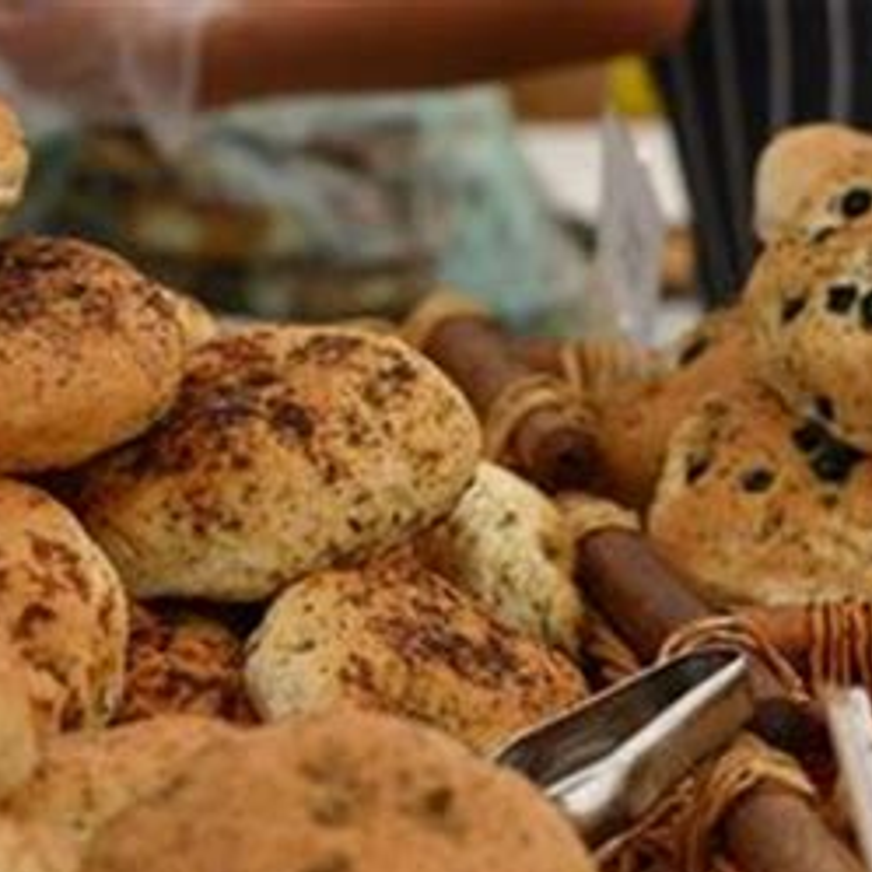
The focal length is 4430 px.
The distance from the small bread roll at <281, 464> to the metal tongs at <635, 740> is 149 mm.
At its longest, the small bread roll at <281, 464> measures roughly 106 mm.
